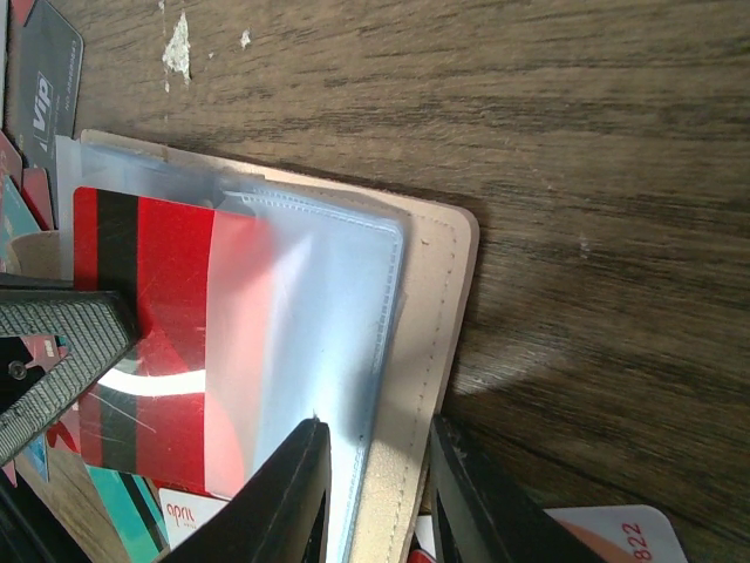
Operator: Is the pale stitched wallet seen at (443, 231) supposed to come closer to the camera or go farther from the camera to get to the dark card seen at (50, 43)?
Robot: Farther.
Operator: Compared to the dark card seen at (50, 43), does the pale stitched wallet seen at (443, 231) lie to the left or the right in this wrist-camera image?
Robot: Right.
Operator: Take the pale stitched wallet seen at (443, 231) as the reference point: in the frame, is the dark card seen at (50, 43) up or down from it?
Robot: Up.
